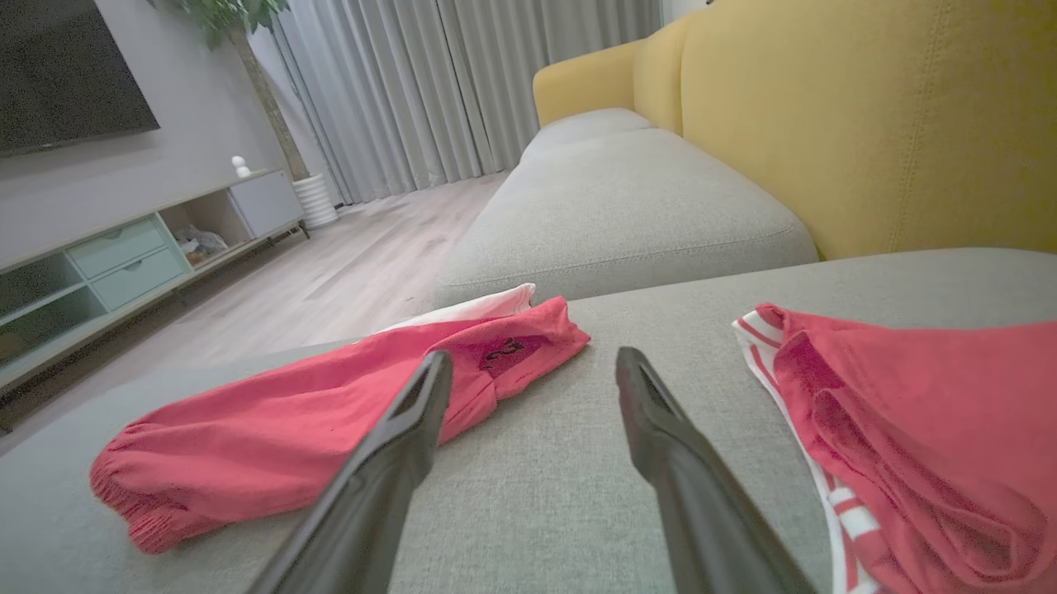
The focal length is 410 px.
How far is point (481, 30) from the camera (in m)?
2.985
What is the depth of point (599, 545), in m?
0.169
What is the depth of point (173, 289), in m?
2.027
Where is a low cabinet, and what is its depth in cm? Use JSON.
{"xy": [124, 256], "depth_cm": 169.9}
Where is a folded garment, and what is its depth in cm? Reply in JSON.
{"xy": [289, 421], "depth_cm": 23.8}
